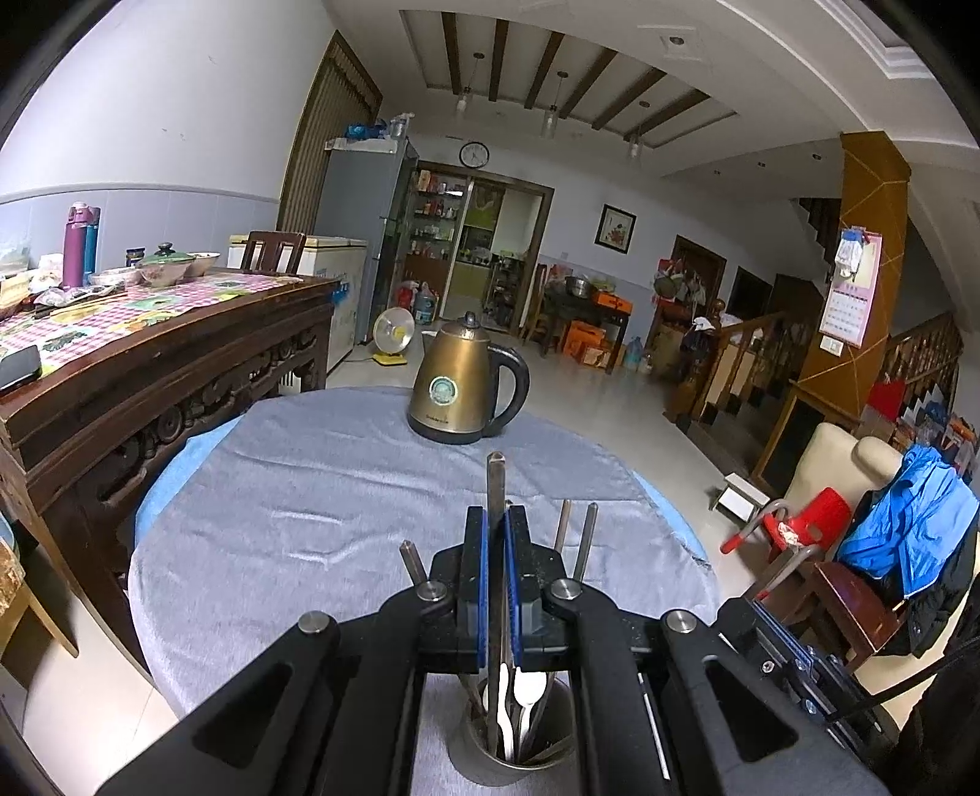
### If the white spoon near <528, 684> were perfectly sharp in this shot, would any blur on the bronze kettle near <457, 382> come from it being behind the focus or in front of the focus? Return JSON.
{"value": "behind the focus"}

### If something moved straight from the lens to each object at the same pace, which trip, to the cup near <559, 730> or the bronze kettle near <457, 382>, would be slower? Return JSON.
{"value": "the bronze kettle"}

